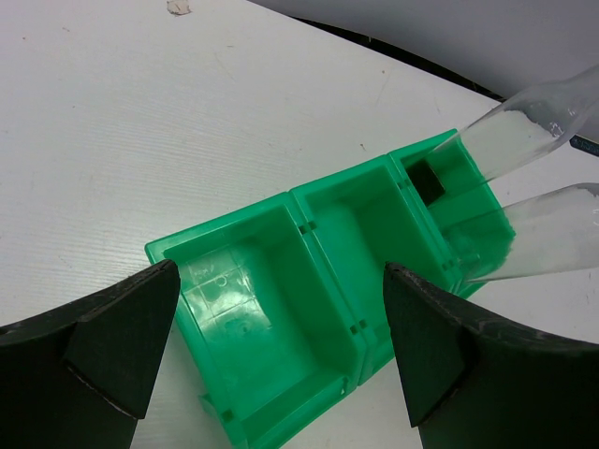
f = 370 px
Where along the depth axis is the spot at (311, 95), counting from the camera?
A. 118.1 cm
B. 28.0 cm
C. 45.2 cm
D. 73.1 cm
-> C
Can you estimate how far the spot at (311, 95) is from the spot at (386, 331)?
A. 28.9 cm
B. 52.3 cm
-> A
Estimate the camera's range to the spot at (386, 331).
A. 36.4 cm
B. 59.5 cm
C. 22.3 cm
D. 97.4 cm
-> A
how far away is the spot at (213, 277) from the spot at (492, 134)
A. 56.7 cm
B. 6.4 cm
C. 13.3 cm
D. 27.4 cm
-> D
